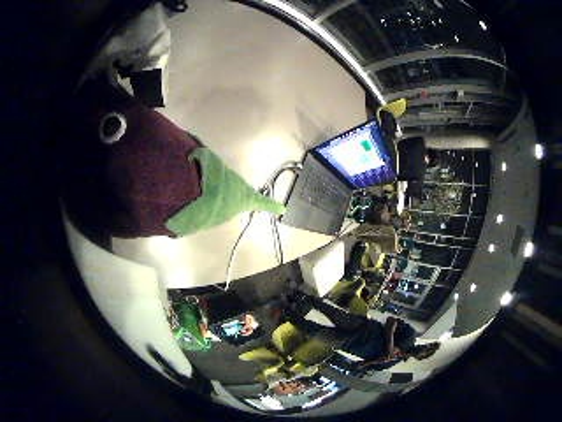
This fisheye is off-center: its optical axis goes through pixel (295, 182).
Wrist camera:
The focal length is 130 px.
Q1. Who's farther from the camera here, pixel <218, 132> or pixel <313, 269>? Answer in JSON.
A1. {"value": "pixel <313, 269>"}

Q2. How much distance separates the camera from pixel <187, 120>? Use m. Answer in JSON.
A2. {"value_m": 0.219}

Q3. What distance is pixel <397, 109> from the camera at? Use m. Answer in JSON.
A3. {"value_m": 1.533}

Q4. Is it pixel <199, 250> or pixel <359, 208> that's farther from the camera? Answer in JSON.
A4. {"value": "pixel <359, 208>"}

Q5. What's the camera depth reading for pixel <194, 115>? Use m. Answer in JSON.
A5. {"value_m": 0.227}

Q6. Find the distance between pixel <187, 120> and pixel <359, 208>. Use m. Answer in JSON.
A6. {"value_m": 0.778}

